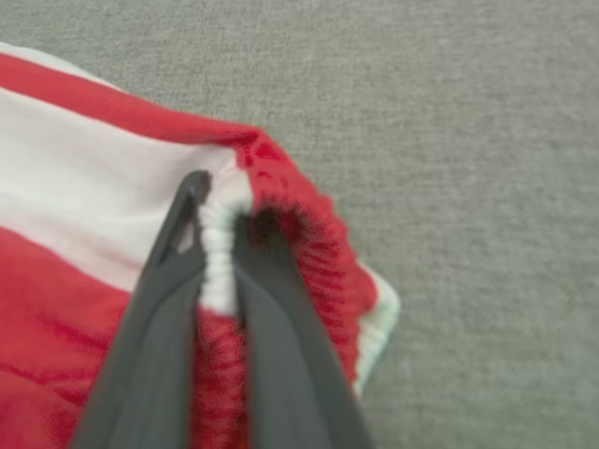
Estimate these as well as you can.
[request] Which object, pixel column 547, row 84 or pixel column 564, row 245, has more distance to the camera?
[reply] Pixel column 547, row 84
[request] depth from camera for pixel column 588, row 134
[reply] 11.4 centimetres
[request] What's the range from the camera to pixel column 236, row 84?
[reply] 13.3 centimetres
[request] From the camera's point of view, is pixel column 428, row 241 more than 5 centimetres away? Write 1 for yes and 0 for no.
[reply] 1
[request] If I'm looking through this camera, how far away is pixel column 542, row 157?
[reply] 11.2 centimetres
